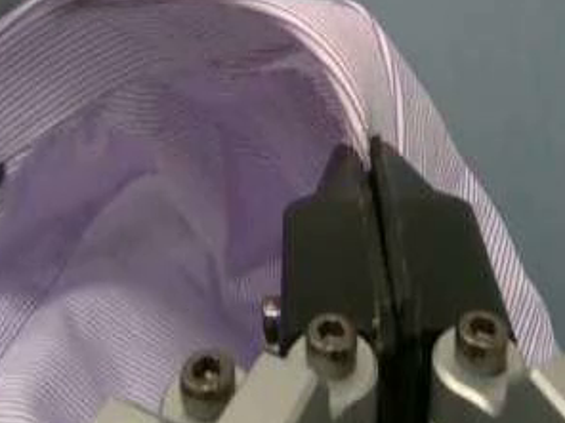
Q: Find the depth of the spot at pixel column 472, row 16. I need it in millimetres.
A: 419 mm
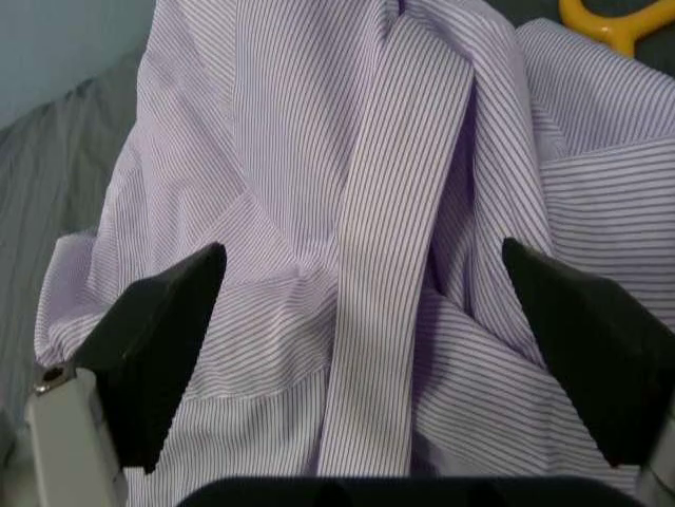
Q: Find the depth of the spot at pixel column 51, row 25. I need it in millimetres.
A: 571 mm
